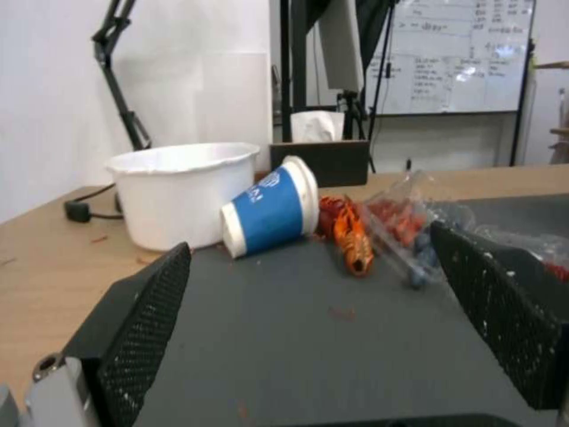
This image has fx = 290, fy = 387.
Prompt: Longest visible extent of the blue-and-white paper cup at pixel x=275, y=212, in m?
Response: 0.129

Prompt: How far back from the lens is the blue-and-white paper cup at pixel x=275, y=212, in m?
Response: 0.373

